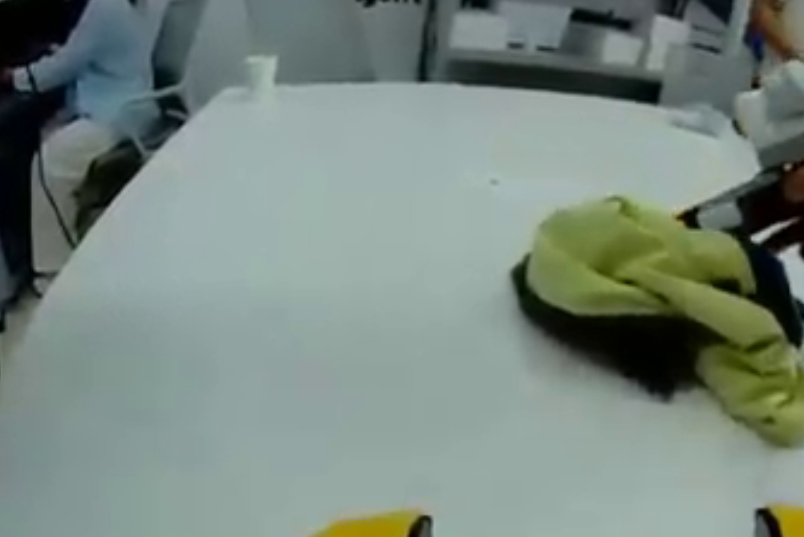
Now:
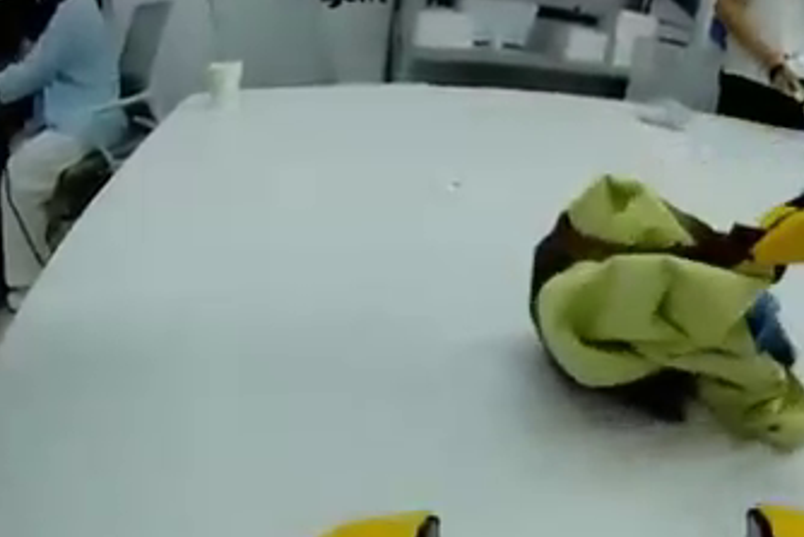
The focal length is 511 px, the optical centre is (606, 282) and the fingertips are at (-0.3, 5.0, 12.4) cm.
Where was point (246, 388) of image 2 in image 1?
[266, 377]
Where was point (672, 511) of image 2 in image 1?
[679, 509]
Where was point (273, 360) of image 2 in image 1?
[294, 349]
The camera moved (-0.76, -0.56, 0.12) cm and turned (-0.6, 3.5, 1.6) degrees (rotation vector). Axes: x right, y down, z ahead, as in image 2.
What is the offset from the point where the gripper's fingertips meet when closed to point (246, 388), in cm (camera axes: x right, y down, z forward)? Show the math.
In image 1: (266, 377)
Lens distortion: too large to triangulate
Depth ≈ 25.4 cm
Right of the camera ≈ -22.3 cm
Down from the camera ≈ 6.6 cm
Offset = (right, down, depth) - fingertips = (-22.3, 6.6, 25.4) - (-0.3, 5.0, 12.4) = (-22.0, 1.6, 13.0) cm
Between the fingers? no
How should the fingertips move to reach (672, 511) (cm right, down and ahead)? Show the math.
In image 1: (679, 509)
Lens distortion: too large to triangulate
Depth ≈ 26.4 cm
Right of the camera ≈ 3.7 cm
Down from the camera ≈ 12.8 cm
Offset = (right, down, depth) - fingertips = (3.7, 12.8, 26.4) - (-0.3, 5.0, 12.4) = (4.0, 7.8, 14.0) cm
Between the fingers? no
